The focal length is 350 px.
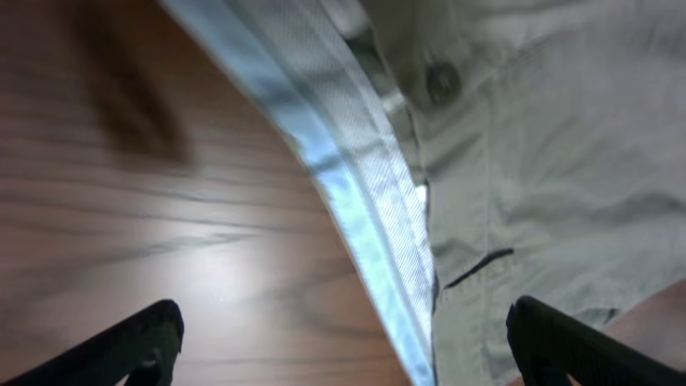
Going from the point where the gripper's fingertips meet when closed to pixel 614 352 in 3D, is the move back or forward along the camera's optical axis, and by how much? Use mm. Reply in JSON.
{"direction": "back", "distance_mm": 32}

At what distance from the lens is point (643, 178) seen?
0.787 ft

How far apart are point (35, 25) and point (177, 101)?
4.1 cm

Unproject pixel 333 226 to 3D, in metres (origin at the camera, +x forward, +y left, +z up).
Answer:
(0.164, 0.006, -0.016)

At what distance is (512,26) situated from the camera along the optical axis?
15.7 centimetres

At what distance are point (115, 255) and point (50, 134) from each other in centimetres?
4.9

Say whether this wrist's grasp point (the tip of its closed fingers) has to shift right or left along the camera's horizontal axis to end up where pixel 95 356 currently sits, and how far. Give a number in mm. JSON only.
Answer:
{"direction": "left", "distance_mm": 45}

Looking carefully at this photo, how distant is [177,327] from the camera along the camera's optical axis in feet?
0.309

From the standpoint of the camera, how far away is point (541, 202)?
0.691ft

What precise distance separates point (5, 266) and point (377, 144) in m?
0.147

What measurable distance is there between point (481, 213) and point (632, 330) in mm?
271

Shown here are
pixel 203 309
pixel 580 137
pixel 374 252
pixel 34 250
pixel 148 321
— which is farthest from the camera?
pixel 580 137

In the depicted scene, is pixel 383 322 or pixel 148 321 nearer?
pixel 148 321

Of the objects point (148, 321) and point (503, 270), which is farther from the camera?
point (503, 270)

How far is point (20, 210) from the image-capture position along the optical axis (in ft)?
0.384

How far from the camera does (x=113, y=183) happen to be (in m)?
0.124

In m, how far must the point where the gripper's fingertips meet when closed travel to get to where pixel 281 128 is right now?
0.077

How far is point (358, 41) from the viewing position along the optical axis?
0.444 feet

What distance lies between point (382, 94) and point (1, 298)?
0.535ft

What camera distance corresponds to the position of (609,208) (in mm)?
239

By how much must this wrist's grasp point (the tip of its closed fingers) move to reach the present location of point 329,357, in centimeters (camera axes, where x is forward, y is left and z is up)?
(10.2, 0.8, -5.9)

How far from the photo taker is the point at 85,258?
13.0 cm

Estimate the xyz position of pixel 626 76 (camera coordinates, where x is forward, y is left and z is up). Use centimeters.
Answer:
(19.5, -15.9, 6.6)

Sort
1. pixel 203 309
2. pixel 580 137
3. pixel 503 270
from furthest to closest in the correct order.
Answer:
1. pixel 503 270
2. pixel 580 137
3. pixel 203 309

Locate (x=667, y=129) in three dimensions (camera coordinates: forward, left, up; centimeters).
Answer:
(22.8, -21.3, 4.3)

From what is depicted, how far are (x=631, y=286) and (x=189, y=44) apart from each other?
371 millimetres

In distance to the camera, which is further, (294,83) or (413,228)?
(413,228)
